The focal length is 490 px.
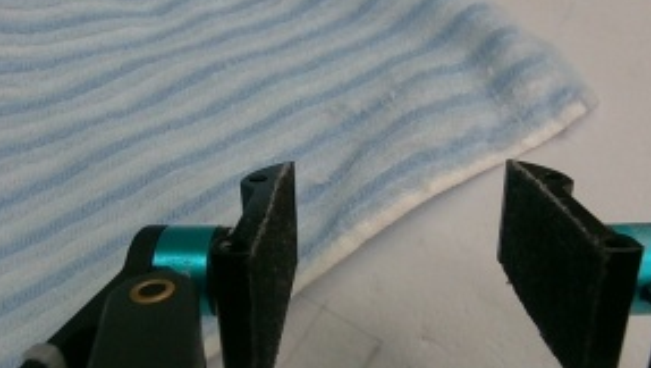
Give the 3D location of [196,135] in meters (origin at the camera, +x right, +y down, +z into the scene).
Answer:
(-0.049, -0.019, 0.190)

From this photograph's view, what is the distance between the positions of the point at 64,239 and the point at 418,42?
0.532 ft

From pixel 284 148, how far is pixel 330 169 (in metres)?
0.019

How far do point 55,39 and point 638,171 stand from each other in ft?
0.821

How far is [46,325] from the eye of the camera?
0.143 m

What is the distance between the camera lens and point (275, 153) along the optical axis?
185 millimetres

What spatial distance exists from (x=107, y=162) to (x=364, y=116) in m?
0.097

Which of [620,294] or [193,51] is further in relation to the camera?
[193,51]

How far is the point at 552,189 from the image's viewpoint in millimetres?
86

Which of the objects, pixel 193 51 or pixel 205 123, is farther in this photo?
pixel 193 51

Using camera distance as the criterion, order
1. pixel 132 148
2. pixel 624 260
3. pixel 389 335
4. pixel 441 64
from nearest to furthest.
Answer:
pixel 624 260
pixel 389 335
pixel 132 148
pixel 441 64

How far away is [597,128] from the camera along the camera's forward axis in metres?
0.197

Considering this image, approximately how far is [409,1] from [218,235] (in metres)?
0.187

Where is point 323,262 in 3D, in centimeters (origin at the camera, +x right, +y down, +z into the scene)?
(-0.1, 2.5, 15.7)

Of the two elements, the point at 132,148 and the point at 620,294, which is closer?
the point at 620,294

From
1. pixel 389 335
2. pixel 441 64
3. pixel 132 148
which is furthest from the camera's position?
pixel 441 64

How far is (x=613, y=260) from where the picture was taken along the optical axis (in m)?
0.067

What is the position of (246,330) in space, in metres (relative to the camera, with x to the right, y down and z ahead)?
(-0.011, 0.021, 0.072)

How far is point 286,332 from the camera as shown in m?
0.144

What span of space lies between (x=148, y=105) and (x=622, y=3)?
0.244 m

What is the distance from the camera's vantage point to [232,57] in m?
0.218

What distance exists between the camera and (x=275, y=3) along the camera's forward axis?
24.4cm

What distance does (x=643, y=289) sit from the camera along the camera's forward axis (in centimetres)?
7.2
